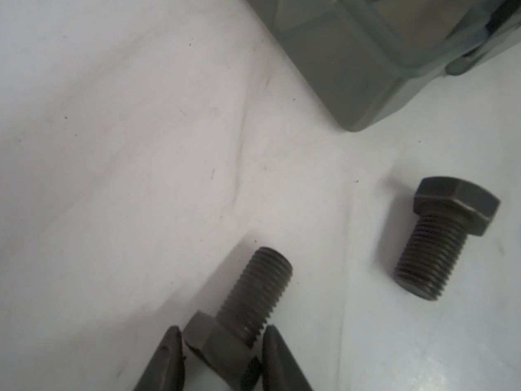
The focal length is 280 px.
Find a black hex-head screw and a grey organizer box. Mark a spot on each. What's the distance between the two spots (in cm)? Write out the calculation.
Black hex-head screw: at (456, 207), depth ≈ 9.3 cm
Grey organizer box: at (335, 12), depth ≈ 9.6 cm
Gap in the image plane ≈ 7.5 cm
Depth gap = 9.6 − 9.3 = 0.3 cm
Distance = √(gap in the image plane² + depth gap²) = √(7.5² + 0.3²) = 7.5 cm
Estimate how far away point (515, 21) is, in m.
0.096
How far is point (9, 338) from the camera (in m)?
0.098
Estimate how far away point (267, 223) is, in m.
0.113
